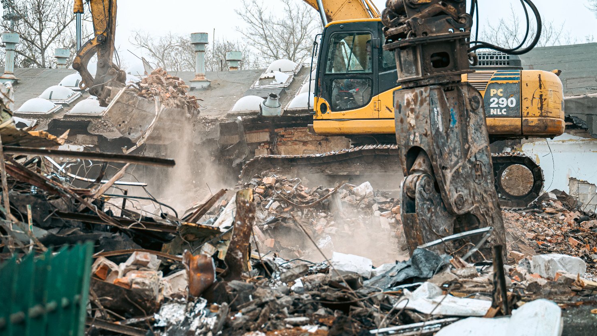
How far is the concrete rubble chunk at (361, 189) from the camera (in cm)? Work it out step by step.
Edges: (355, 195), (372, 187)
Actual size ≈ 26.8 cm
Apparent size = √((372 − 355)² + (195 − 187)²) = 19 px
Focal length ≈ 560 px
Depth = focal length × actual size / apparent size = 560 × 26.8 / 19 = 789.9 cm
